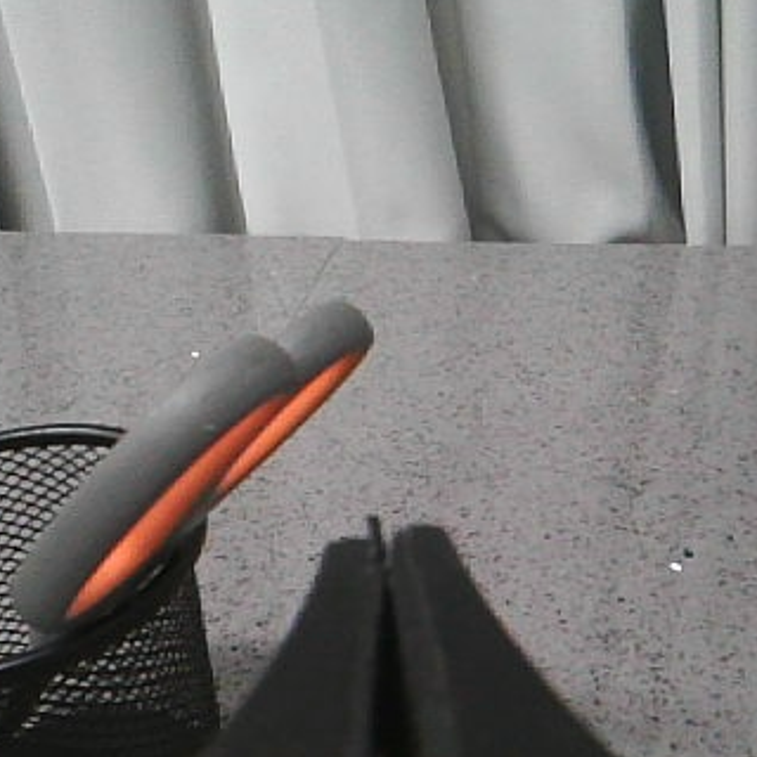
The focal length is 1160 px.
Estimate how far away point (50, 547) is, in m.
0.199
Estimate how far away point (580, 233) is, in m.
0.673
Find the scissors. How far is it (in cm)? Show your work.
Position in the image: (157, 486)
Endpoints: (26, 621), (338, 301)
Apparent size = sqrt((338 - 26)^2 + (621 - 301)^2) = 447 px
True size: about 8.0 cm
Distance from the camera = focal length * true size / apparent size = 1160 * 8.0 / 447 = 20.8 cm
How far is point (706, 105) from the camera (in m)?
0.601
